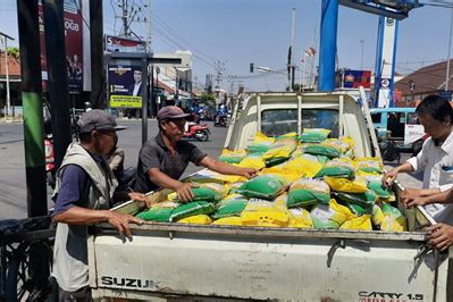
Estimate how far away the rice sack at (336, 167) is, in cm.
308.8
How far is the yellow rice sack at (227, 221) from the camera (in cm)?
261.4
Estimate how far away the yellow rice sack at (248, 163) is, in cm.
402.7
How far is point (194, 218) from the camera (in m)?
2.729
